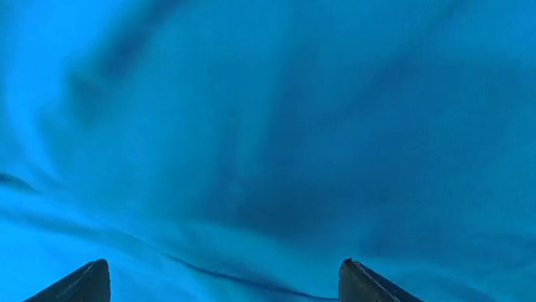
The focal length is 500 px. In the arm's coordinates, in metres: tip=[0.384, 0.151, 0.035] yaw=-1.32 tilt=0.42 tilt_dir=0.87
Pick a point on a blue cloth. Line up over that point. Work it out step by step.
Blue cloth: at (224, 100)
Going straight down, the gripper lands at: (240, 234)
Gap right in the image: about -0.004 m
Gap up in the image: about 0.048 m
Image right, in the arm's axes = (cos(yaw), sin(yaw)) = (cos(-1.32), sin(-1.32)) = (0.248, -0.969)
Image up, in the arm's axes = (-sin(yaw), cos(yaw)) = (0.969, 0.248)
Move = gap right * image right + gap up * image up = -0.004 * (0.248, -0.969) + 0.048 * (0.969, 0.248) = (0.046, 0.016) m
New position = tip + move = (0.384, 0.151) + (0.046, 0.016) = (0.430, 0.167) m
Distance to move = sqrt(0.046^2 + 0.016^2) = 0.049 m
Lined up already (within 0.02 m)? 0.049 >= 0.02, so no
